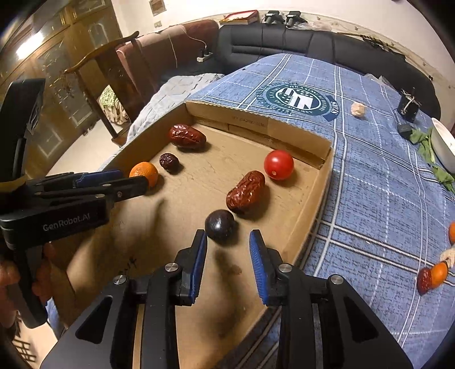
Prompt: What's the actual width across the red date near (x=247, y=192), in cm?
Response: 2.2 cm.

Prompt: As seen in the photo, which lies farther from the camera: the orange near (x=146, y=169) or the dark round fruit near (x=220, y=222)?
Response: The orange.

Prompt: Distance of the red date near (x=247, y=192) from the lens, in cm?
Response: 13.7 cm.

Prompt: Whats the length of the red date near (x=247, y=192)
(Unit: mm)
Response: 41 mm.

